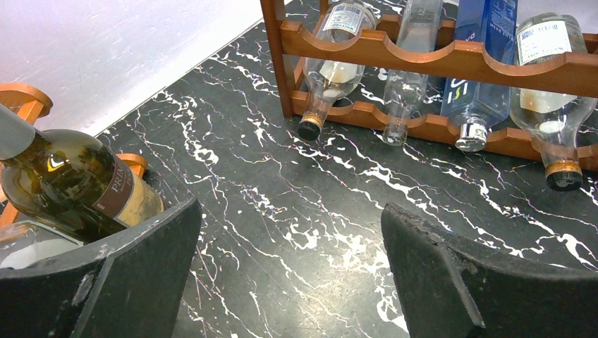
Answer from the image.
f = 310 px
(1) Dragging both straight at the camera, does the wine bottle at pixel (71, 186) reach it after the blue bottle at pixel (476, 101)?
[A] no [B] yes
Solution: A
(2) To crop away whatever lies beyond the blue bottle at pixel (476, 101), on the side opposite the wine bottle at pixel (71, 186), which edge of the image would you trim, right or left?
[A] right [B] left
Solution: A
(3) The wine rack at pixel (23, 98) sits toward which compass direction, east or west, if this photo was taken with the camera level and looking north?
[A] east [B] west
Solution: B
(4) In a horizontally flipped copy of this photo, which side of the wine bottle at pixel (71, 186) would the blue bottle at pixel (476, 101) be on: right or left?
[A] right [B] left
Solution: B
